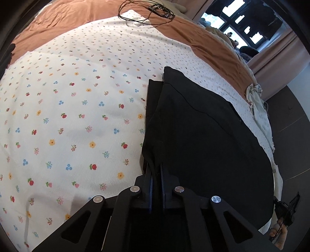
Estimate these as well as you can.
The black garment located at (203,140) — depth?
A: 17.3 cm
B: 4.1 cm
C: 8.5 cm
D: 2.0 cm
A: 17.3 cm
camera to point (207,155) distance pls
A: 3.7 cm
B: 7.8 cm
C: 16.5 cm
C: 16.5 cm
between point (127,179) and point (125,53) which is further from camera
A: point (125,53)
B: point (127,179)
A: point (125,53)
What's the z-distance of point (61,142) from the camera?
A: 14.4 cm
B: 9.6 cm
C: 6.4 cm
B: 9.6 cm
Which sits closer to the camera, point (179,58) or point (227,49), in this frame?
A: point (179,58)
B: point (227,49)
A: point (179,58)
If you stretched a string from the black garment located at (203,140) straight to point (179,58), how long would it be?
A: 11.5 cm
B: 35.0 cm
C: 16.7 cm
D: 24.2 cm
B: 35.0 cm
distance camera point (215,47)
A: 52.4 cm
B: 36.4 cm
A: 52.4 cm
